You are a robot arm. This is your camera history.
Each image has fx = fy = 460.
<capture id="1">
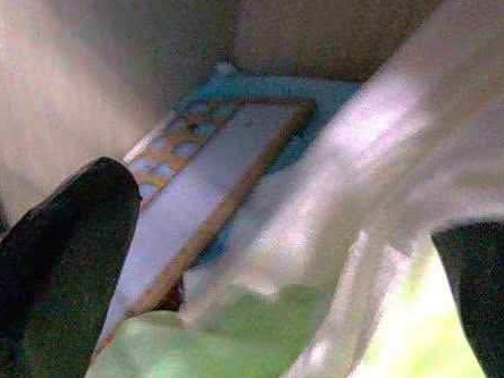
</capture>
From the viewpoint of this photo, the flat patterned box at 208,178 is 49 cm away.
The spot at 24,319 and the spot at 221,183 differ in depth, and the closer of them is the spot at 24,319.
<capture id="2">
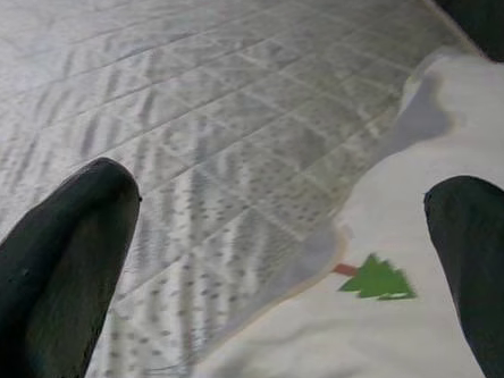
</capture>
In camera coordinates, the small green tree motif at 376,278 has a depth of 33 cm.
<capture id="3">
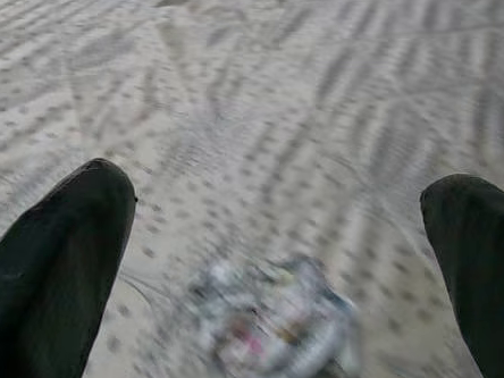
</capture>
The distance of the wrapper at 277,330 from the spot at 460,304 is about 18 cm.
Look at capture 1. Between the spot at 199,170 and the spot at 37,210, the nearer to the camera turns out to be the spot at 37,210.
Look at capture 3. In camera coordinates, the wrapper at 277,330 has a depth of 26 cm.
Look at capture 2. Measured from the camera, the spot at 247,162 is 60 cm away.
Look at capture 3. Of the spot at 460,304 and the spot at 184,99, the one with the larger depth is the spot at 184,99.
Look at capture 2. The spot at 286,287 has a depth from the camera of 34 cm.
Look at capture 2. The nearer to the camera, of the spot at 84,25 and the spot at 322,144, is the spot at 322,144.
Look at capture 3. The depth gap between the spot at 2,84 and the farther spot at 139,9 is 10 cm.
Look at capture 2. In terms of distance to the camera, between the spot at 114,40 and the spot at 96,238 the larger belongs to the spot at 114,40.
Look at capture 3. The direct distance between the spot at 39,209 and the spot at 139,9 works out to 48 cm.
